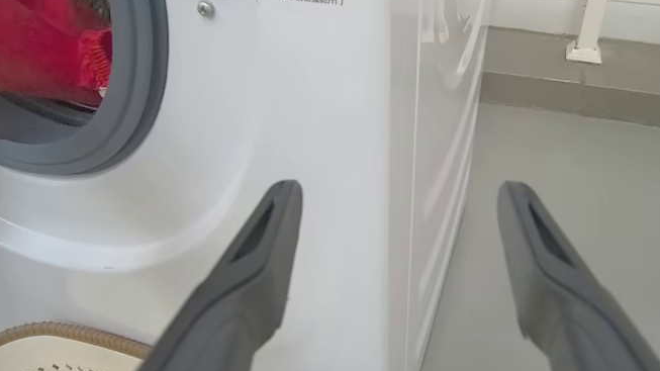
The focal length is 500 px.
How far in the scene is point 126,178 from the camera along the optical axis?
13.89 inches

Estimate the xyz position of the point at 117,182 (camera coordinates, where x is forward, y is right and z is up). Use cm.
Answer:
(36.0, -14.6, 0.3)

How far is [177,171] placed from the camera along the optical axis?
32.6cm

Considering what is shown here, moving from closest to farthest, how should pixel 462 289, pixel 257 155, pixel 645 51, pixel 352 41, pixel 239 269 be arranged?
pixel 239 269 → pixel 352 41 → pixel 257 155 → pixel 462 289 → pixel 645 51

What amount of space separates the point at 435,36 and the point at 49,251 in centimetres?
35.2

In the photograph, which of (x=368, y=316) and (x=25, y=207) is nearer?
(x=368, y=316)

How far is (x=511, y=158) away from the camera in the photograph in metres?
0.834

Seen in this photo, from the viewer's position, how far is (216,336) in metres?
0.070

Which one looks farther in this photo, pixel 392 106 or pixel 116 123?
pixel 116 123

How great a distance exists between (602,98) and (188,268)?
0.837 metres

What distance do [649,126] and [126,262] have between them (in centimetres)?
91.5

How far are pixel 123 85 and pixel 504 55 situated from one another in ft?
2.806

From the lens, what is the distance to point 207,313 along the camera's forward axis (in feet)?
0.237

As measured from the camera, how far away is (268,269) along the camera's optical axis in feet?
0.261

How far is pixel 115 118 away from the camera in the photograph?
1.025 ft

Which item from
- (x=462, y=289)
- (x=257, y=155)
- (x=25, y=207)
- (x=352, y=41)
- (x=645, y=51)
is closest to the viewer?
(x=352, y=41)

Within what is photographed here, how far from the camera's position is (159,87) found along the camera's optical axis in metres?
0.289

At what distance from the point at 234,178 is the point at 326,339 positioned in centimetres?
12.7

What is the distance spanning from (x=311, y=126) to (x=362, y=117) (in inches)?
1.10

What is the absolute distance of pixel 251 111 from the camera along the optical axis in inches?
10.36

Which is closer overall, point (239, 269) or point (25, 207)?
point (239, 269)

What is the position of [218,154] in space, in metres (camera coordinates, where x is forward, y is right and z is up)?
(0.299, -0.065, 0.019)

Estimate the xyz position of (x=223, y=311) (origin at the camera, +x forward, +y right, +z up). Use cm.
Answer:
(7.2, -1.4, -1.7)
